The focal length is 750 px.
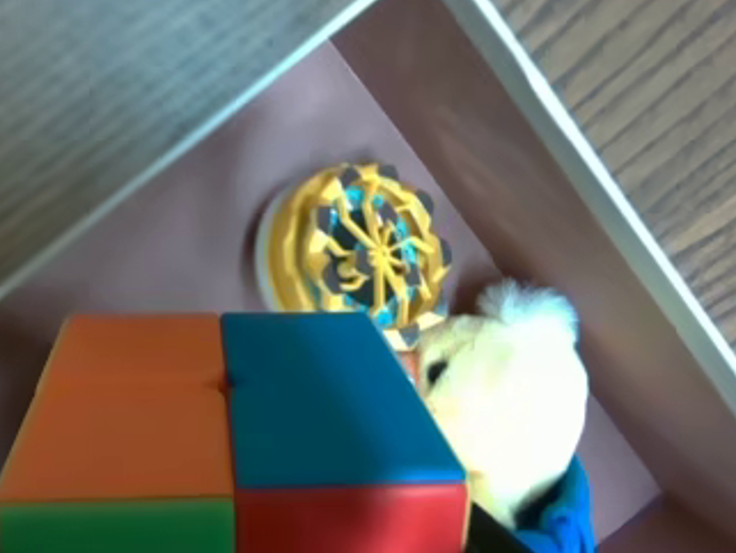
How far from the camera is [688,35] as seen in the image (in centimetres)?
24.7

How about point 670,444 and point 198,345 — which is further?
point 670,444

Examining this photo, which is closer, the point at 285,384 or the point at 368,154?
the point at 285,384

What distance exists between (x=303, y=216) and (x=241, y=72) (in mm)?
53

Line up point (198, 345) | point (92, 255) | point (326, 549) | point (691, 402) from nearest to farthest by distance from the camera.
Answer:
point (326, 549) < point (198, 345) < point (691, 402) < point (92, 255)

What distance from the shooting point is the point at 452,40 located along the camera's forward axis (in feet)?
0.49

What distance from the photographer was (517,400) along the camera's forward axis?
0.642ft

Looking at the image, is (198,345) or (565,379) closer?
(198,345)

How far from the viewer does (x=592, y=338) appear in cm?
21.2

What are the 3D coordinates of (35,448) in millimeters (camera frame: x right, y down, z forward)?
(-37, 19, 78)

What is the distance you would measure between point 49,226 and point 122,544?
0.15m

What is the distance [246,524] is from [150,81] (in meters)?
0.16

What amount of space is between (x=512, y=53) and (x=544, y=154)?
0.03 meters

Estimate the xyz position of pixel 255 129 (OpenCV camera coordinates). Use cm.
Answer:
(-3.3, -4.3, 21.6)

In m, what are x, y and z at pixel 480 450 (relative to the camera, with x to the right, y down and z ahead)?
(0.027, 0.043, 0.194)

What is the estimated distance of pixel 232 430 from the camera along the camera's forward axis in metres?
0.09

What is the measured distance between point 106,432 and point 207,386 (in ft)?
0.06

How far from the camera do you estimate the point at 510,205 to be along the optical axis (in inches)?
7.46

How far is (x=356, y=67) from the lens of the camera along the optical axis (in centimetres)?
21.6

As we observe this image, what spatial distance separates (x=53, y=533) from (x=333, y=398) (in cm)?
3.8

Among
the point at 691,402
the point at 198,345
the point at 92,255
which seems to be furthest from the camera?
the point at 92,255

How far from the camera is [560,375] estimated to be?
201 mm

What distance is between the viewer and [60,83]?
200 mm
